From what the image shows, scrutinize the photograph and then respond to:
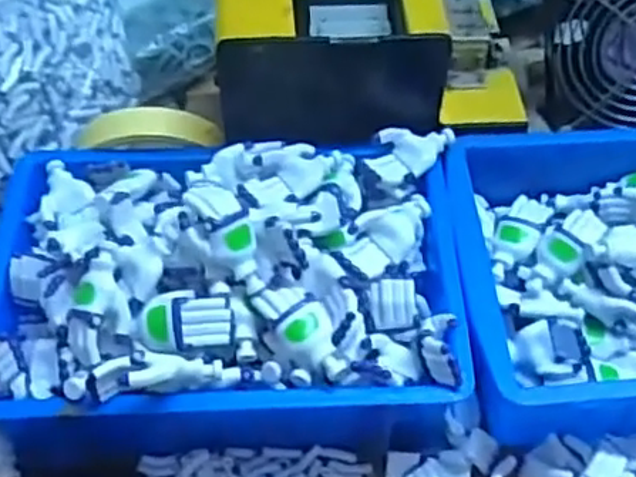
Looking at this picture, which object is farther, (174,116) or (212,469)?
(174,116)

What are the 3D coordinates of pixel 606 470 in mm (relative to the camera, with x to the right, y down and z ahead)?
(146, 117, 391)

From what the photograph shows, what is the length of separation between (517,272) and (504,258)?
11mm

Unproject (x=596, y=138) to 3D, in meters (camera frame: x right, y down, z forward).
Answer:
(0.173, -0.061, 0.498)

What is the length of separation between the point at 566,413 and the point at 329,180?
0.587 feet

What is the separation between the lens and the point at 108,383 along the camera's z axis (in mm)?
356

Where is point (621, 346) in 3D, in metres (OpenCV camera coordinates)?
(0.171, 0.061, 0.442)

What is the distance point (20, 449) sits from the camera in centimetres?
41.6

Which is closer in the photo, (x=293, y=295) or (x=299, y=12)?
(x=293, y=295)

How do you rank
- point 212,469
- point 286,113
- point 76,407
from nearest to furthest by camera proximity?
point 76,407
point 212,469
point 286,113

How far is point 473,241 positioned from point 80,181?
8.74 inches

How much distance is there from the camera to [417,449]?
42.1 centimetres

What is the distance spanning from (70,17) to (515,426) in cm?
37.3

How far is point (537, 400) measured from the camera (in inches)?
14.93

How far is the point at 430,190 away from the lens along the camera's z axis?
456 millimetres

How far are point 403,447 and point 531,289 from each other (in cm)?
11.8

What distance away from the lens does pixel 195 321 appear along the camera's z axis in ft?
1.25

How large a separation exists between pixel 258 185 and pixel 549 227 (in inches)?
6.76

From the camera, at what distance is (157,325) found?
1.245 feet

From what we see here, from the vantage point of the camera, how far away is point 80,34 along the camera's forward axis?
0.53 metres

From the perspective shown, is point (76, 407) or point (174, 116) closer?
point (76, 407)

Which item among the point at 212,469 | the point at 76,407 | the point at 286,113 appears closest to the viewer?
the point at 76,407

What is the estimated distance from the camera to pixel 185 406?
37.7 cm
